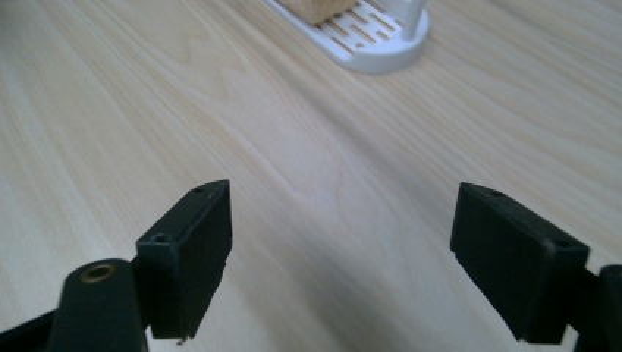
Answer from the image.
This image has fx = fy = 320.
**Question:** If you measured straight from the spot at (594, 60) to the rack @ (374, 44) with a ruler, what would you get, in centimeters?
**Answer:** roughly 14.9 centimeters

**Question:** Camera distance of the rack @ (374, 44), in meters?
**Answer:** That's 0.188 meters.

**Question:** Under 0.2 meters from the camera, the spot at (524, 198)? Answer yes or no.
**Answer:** Yes.

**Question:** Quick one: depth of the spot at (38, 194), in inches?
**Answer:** 6.4 inches, roughly.

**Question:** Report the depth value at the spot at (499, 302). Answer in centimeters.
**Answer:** Depth: 7.5 centimeters.

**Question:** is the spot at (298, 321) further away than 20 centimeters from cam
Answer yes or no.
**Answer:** No.

